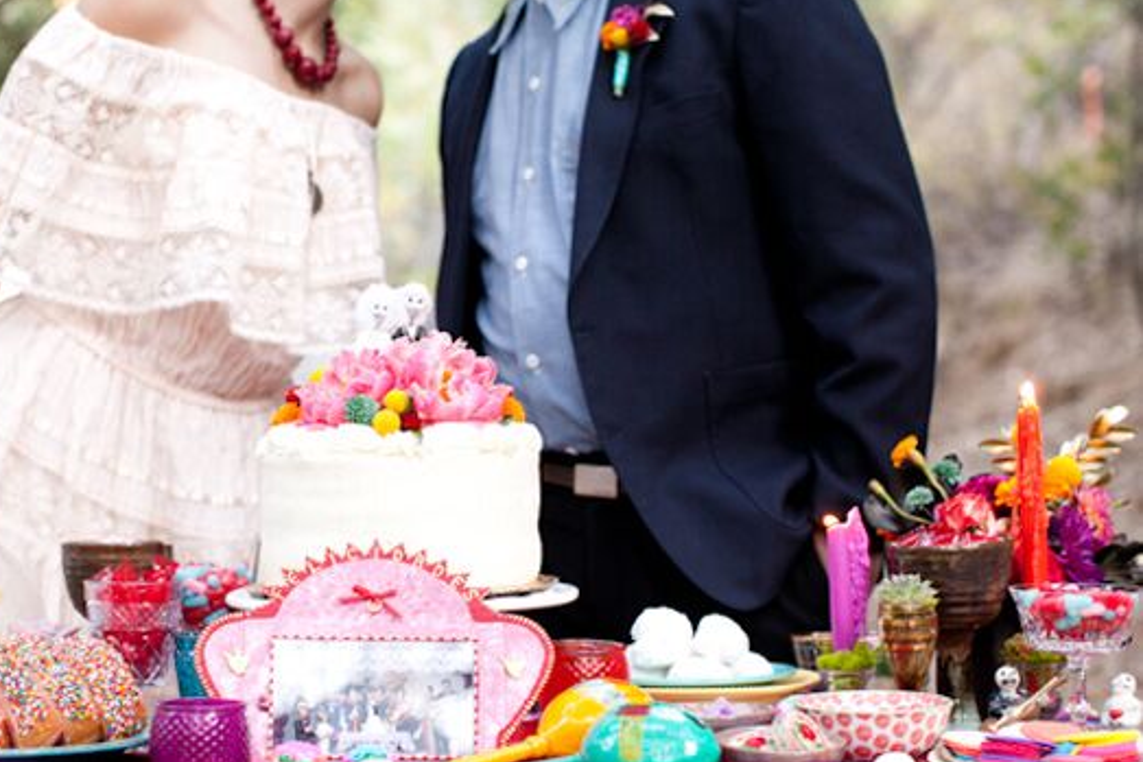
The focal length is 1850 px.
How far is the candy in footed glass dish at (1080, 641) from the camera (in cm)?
214.5
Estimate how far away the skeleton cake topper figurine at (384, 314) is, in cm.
252.9
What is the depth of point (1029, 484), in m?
2.281
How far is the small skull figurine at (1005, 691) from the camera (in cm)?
219.9
